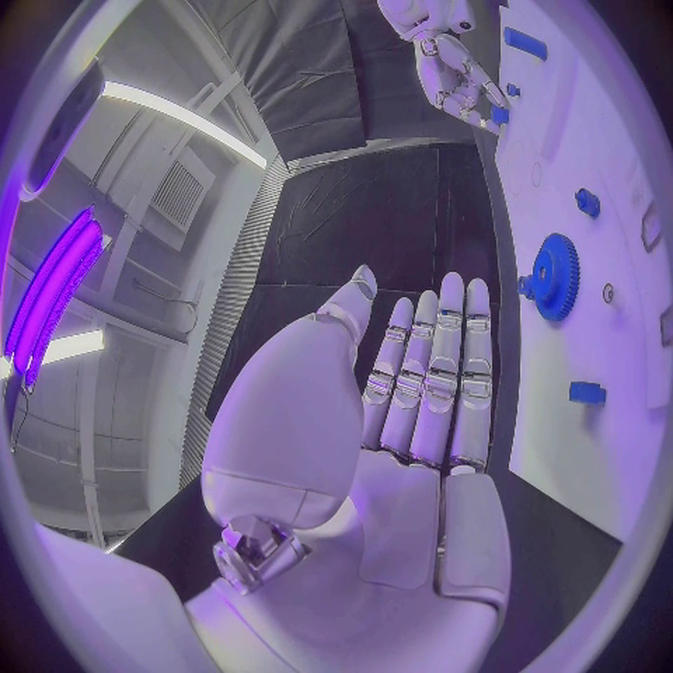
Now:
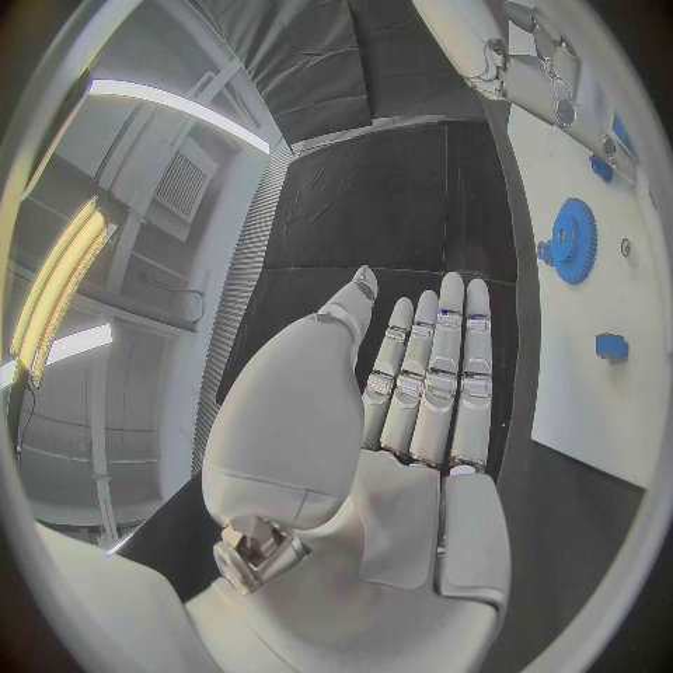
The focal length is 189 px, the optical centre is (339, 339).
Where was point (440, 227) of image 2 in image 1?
[430, 248]
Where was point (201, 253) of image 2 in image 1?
[195, 264]
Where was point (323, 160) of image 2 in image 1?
[317, 179]
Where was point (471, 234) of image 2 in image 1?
[461, 255]
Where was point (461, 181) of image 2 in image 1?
[452, 203]
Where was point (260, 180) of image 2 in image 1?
[255, 195]
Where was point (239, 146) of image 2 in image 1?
[236, 159]
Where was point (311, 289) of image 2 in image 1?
[303, 307]
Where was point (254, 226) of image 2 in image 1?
[248, 240]
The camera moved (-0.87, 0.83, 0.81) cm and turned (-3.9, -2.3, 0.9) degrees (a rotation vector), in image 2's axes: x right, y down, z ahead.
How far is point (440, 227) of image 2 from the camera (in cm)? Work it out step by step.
Match in image 1: (430, 248)
Lens distortion: too large to triangulate
Depth by eye ≈ 60.5 cm
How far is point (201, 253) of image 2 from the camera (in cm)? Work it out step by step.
Match in image 1: (195, 264)
Lens distortion: too large to triangulate
Depth by eye ≈ 147.8 cm
